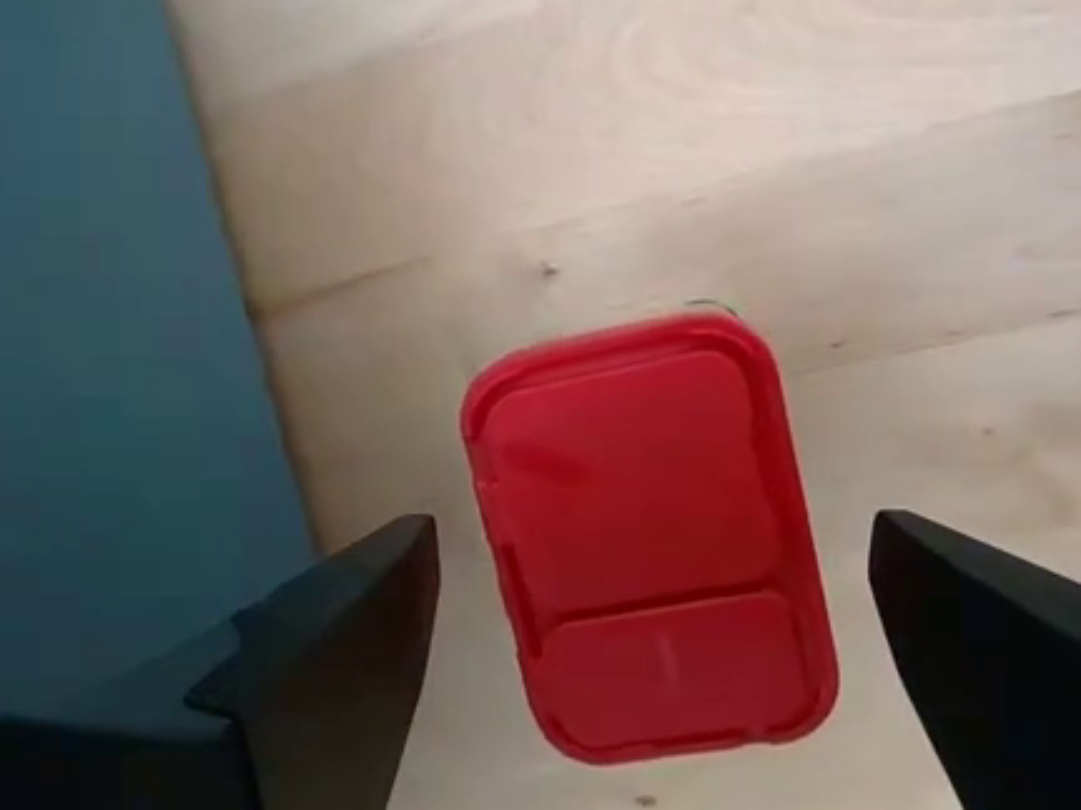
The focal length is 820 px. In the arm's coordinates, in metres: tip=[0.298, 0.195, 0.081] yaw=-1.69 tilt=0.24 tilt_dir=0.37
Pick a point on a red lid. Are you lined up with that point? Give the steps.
Red lid: at (625, 430)
Where the gripper would land: (646, 524)
Offset right in the picture ≈ -0.003 m
Offset up in the picture ≈ 0.014 m
Picture right, in the arm's axes = (cos(yaw), sin(yaw)) = (cos(-1.69), sin(-1.69)) = (-0.119, -0.993)
Picture up, in the arm's axes = (-sin(yaw), cos(yaw)) = (0.993, -0.119)
Move = offset right * picture right + offset up * picture up = -0.003 * (-0.119, -0.993) + 0.014 * (0.993, -0.119) = (0.014, 0.001) m
Target = tip + move = (0.298, 0.195) + (0.014, 0.001) = (0.312, 0.196) m
Length of the move = sqrt(0.014^2 + 0.001^2) = 0.014 m
Lined up (within 0.02 m)? 0.014 < 0.02, so yes
